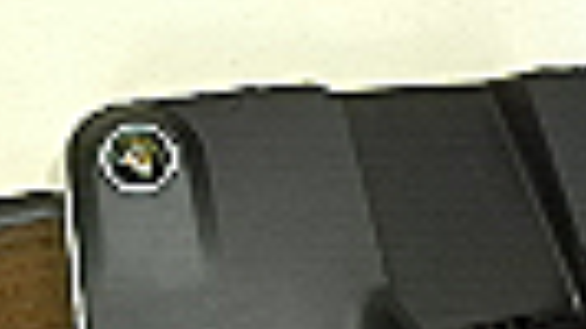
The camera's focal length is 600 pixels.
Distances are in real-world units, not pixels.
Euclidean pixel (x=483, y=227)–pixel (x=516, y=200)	4.9 cm
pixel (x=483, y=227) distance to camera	52.8 cm
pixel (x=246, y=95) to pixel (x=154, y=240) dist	14.1 cm
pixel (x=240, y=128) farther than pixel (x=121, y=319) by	6.9 cm
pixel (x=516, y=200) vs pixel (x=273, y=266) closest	pixel (x=273, y=266)
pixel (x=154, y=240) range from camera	44.4 cm
